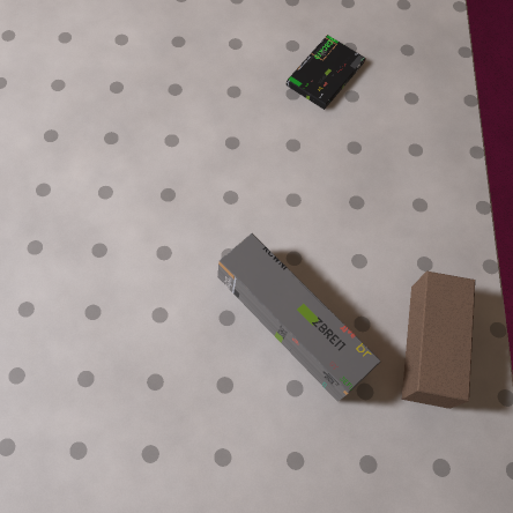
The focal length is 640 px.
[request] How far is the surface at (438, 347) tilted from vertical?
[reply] 90 degrees
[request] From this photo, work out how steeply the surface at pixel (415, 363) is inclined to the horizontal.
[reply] 88 degrees
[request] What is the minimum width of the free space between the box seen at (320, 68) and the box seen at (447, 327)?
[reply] 16.0 cm
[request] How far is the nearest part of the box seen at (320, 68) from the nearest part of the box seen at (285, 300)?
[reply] 13.8 cm
